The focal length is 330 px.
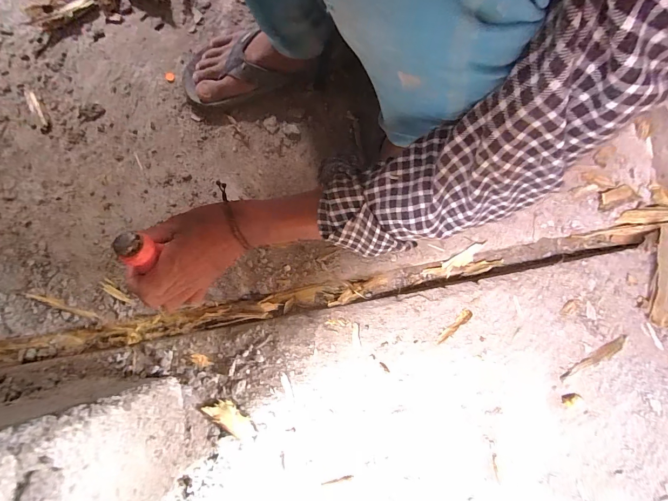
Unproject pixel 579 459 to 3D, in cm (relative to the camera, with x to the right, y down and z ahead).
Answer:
(31.6, 26.9, 42.7)

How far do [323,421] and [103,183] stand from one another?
18.74 inches

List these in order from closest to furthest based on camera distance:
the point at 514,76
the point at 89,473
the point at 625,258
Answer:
the point at 514,76 → the point at 89,473 → the point at 625,258

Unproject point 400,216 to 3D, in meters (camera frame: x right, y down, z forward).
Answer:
(0.057, -0.029, 0.282)

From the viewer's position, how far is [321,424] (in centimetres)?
42.8

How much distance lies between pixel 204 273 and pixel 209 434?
0.216 m

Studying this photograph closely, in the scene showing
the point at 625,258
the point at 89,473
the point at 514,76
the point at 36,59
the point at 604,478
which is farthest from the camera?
the point at 36,59

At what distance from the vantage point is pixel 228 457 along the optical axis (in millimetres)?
411

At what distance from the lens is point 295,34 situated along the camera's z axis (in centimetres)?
42.8

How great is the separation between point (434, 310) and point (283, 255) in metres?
0.228

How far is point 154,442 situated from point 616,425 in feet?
1.846

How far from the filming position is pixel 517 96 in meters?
0.173

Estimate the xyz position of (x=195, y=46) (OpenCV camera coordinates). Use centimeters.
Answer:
(-23.5, -34.5, 55.9)

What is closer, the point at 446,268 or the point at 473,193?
the point at 473,193

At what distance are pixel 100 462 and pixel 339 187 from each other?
11.23 inches

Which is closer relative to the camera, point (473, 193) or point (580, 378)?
point (473, 193)

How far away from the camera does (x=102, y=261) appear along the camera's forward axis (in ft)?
1.579

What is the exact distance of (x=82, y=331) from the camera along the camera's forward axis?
465mm

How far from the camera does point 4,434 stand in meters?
0.188

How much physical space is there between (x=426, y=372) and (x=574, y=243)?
333mm

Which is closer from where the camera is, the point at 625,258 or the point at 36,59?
the point at 625,258

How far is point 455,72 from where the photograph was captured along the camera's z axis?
16.4cm

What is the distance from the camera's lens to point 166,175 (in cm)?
51.0
